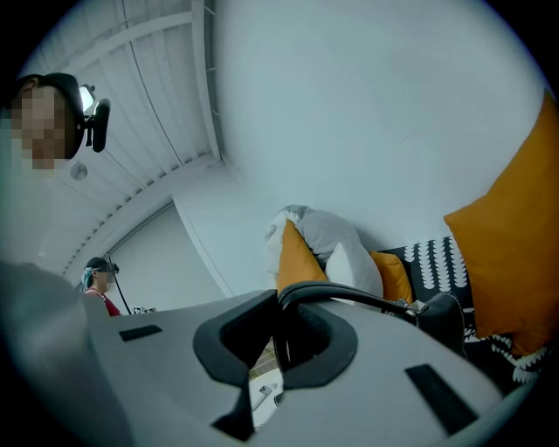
- What distance is the point at x=277, y=160 from the camera at?
- 91.9 centimeters, roughly.
- How far apart, point to point, are the point at x=269, y=125 and the point at x=183, y=186?
- Roughly 174.9 centimeters in a straight line.
- Which is further into the scene, the point at x=231, y=181 or the point at x=361, y=284?
- The point at x=231, y=181 is deeper.
